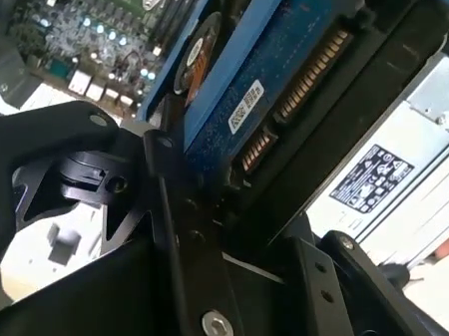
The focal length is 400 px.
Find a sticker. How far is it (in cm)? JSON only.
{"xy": [249, 100], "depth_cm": 11.1}
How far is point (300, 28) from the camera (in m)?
0.10
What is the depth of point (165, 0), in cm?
41.5
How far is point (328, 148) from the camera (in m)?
0.10
